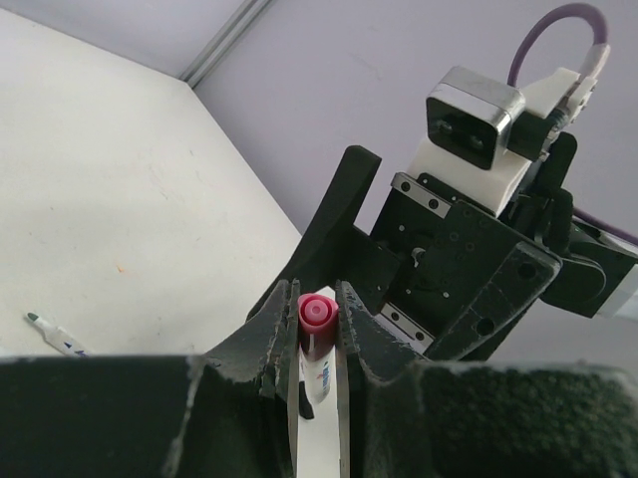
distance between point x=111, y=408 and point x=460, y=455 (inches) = 1
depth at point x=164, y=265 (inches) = 16
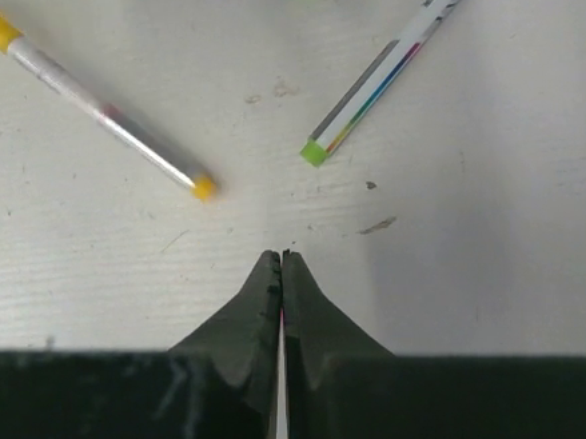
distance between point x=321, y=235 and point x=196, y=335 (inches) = 5
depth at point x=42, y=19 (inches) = 9
